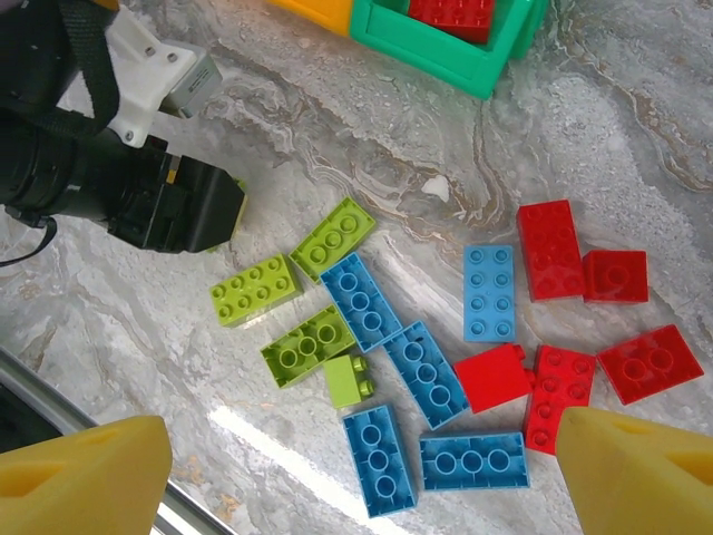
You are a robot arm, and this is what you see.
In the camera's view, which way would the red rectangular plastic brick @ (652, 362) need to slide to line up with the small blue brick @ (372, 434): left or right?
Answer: left
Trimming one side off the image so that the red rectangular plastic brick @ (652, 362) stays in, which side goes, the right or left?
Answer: left
